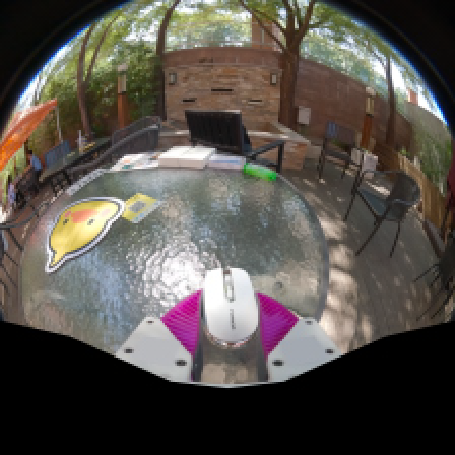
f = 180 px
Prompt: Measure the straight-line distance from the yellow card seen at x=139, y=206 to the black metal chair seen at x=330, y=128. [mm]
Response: 2673 mm

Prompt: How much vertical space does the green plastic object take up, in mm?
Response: 22 mm

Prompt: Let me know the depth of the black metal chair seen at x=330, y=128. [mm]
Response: 1940 mm

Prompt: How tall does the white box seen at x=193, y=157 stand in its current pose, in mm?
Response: 31 mm

